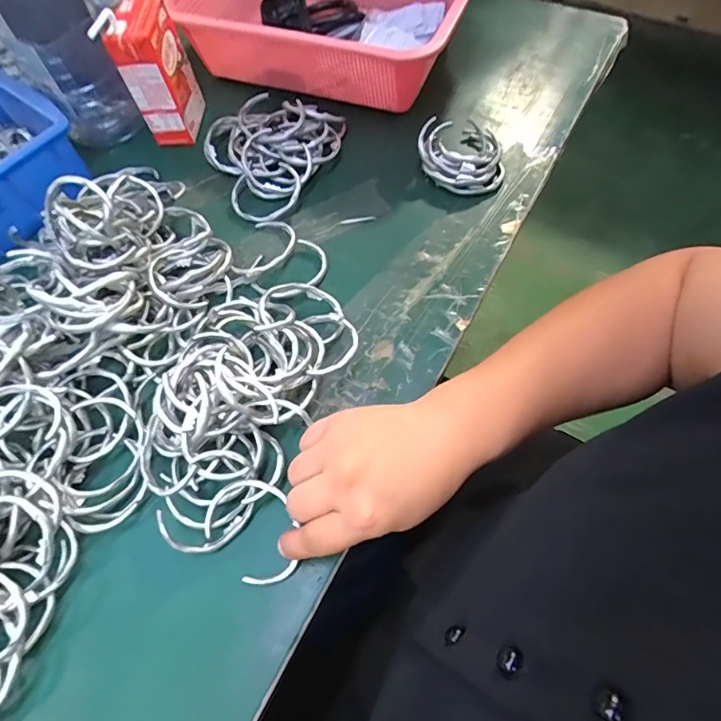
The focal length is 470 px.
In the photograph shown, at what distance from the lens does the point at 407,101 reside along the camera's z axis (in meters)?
0.47

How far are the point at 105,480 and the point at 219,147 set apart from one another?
331 mm

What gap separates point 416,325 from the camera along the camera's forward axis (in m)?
0.38

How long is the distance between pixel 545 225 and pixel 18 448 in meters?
1.34

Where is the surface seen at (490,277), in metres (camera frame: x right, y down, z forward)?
(0.109, -0.070, 0.397)

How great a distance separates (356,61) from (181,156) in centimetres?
20.0

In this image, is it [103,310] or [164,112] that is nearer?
[103,310]

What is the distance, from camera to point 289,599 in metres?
0.29

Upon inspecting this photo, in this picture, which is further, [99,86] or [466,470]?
[99,86]

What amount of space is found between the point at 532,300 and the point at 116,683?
3.563 ft

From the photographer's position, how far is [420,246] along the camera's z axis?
41.6 cm

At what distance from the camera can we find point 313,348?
1.174 feet

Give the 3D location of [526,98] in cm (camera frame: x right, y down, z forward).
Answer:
(16.5, -26.0, 47.1)

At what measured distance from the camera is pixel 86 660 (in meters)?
0.29

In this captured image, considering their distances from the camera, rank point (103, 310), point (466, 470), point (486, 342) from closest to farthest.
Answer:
point (466, 470) < point (103, 310) < point (486, 342)

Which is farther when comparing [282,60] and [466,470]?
[282,60]

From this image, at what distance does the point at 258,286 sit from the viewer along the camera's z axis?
40.2 centimetres

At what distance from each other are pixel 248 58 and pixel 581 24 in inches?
14.56

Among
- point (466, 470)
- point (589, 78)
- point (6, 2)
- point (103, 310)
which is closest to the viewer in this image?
point (466, 470)

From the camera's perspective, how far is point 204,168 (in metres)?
0.47

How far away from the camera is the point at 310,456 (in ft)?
0.92

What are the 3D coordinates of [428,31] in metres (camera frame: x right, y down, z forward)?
(0.069, -0.334, 0.482)

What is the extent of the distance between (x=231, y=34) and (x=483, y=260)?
13.06 inches
